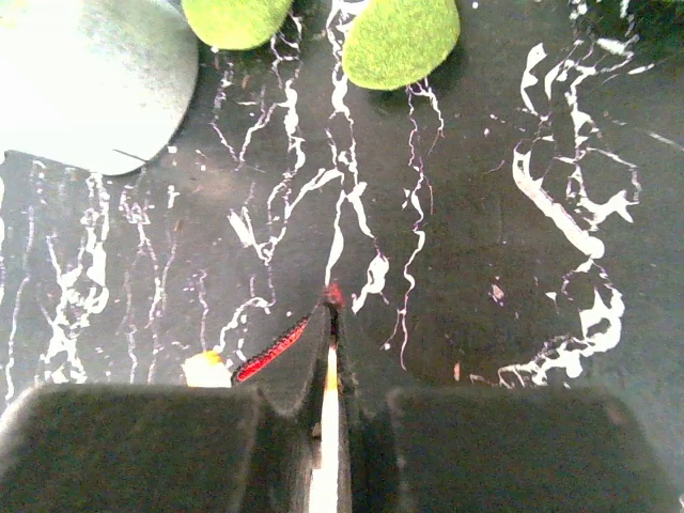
* **closer to viewer pixel (x=457, y=61) vs pixel (x=32, y=244):** pixel (x=457, y=61)
* **depth to pixel (x=571, y=263):** 19.0 cm
* **viewer distance to pixel (x=309, y=235):** 24.5 cm
